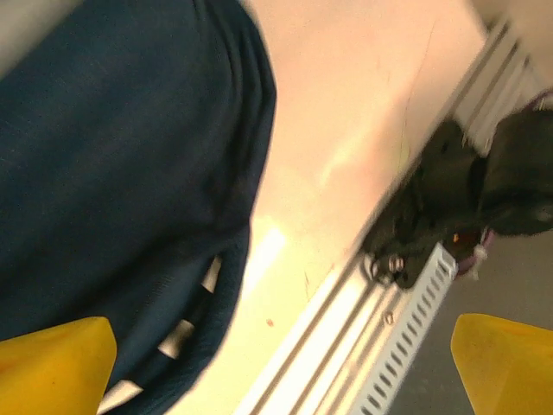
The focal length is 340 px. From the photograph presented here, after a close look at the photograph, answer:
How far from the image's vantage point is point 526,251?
43.9 cm

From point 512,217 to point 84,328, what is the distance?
27.2 centimetres

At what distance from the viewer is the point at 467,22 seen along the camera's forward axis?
0.42 m

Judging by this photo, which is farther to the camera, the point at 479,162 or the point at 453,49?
the point at 453,49

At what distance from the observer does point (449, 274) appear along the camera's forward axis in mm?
364

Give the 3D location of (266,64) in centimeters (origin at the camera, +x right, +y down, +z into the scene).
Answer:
(-0.8, -11.0, 26.5)

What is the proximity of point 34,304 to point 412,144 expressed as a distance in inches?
13.53

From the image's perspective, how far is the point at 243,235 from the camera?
0.801ft

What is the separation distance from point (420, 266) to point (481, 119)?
0.22m

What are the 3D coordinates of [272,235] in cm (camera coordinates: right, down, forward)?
(-0.4, 2.4, 26.9)

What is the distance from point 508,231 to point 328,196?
0.466ft

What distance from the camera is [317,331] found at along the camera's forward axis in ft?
0.91

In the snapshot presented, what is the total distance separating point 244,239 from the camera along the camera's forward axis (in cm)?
24.5

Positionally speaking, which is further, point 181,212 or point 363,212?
point 363,212

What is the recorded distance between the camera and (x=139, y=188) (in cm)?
21.7

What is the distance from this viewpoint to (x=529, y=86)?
478mm

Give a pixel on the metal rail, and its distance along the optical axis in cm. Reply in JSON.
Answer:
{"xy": [346, 346], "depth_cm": 29.1}

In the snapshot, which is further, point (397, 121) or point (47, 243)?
point (397, 121)
